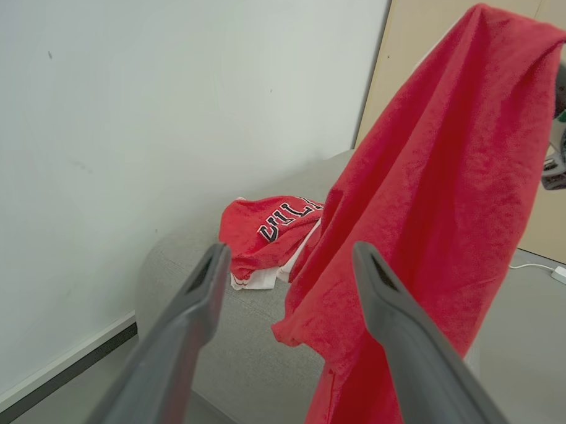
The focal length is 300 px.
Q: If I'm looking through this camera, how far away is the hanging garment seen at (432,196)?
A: 0.182 m.
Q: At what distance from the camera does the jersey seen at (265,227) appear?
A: 0.467 m.
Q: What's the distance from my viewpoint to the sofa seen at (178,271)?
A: 0.487 m.
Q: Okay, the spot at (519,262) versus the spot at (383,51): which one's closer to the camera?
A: The spot at (519,262).
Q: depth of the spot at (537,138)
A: 0.157 m.
